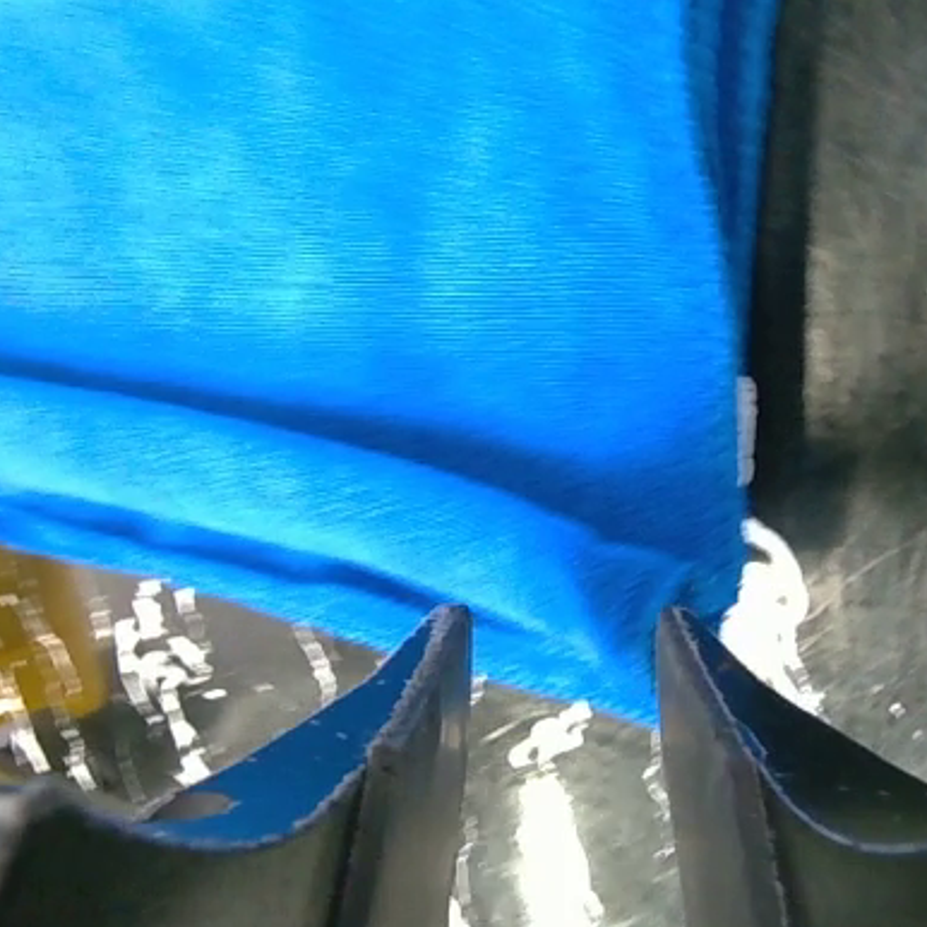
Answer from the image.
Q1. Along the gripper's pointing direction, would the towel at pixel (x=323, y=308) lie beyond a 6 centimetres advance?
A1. Yes.

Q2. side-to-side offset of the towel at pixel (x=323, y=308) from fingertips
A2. 5.3 centimetres left.

